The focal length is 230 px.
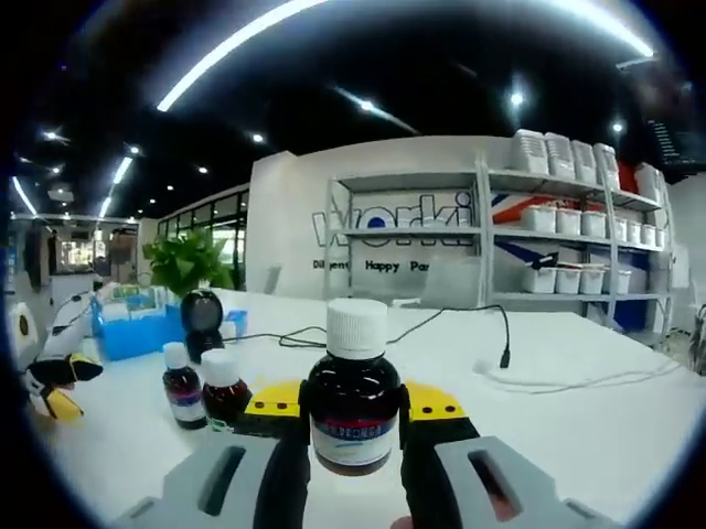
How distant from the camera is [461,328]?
2.023 feet

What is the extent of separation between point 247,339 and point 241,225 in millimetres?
4128

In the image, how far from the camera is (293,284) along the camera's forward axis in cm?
310.1

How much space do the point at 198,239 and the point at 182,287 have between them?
0.182m

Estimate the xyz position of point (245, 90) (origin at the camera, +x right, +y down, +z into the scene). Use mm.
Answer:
(-1268, -1966, 1714)

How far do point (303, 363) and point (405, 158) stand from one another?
271.7cm

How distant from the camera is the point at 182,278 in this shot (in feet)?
1.838

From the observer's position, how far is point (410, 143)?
251.7 cm

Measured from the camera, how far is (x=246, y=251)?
10.516 ft

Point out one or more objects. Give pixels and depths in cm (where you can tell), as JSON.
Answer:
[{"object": "dark brown medicine bottle", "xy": [353, 406], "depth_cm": 8.5}, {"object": "black cable", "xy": [505, 358]}, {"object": "white table", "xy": [573, 442]}]

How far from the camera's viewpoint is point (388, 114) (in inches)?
90.24

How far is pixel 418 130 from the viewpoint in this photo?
97.41 inches

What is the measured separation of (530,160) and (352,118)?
2.062 meters

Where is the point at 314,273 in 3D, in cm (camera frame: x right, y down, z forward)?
(-61.9, 2.5, 300.7)

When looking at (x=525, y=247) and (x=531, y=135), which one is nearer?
(x=531, y=135)

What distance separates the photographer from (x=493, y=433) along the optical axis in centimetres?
18.8

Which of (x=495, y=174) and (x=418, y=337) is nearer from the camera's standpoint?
(x=418, y=337)
